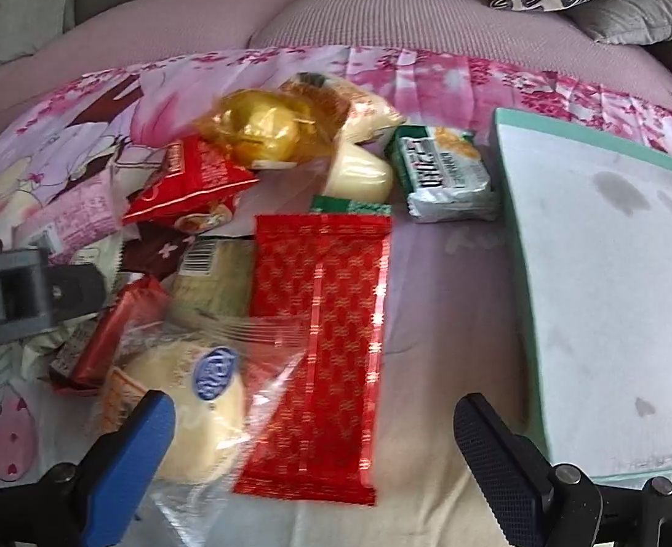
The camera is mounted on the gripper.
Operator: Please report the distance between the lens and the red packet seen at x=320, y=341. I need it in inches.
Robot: 5.8in
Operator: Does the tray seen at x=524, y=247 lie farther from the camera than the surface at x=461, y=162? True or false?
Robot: false
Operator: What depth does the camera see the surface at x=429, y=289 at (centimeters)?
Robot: 18.9cm
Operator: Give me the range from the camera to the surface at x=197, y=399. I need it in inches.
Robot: 4.6in
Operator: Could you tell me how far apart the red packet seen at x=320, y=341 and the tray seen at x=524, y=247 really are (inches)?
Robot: 4.1in
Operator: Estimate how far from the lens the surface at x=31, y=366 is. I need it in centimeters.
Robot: 16.7cm
